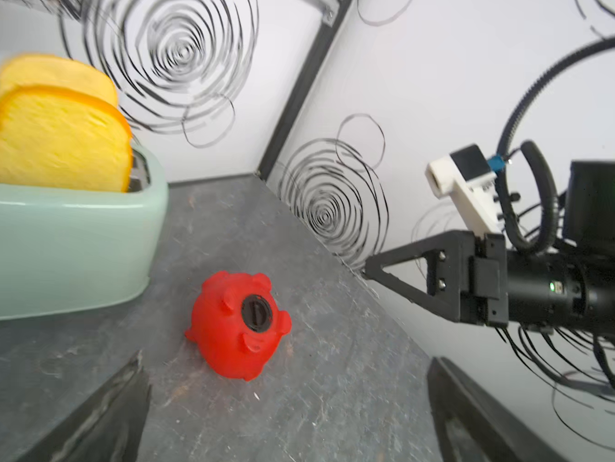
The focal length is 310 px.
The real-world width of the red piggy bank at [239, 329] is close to 10.7 centimetres.
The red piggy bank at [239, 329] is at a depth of 34.4 centimetres.
